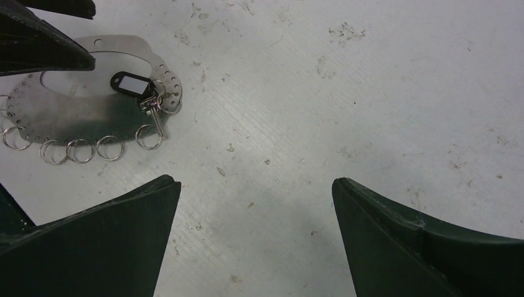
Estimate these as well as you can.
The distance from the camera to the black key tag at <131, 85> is 10.6 inches.
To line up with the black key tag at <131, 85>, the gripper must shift left.
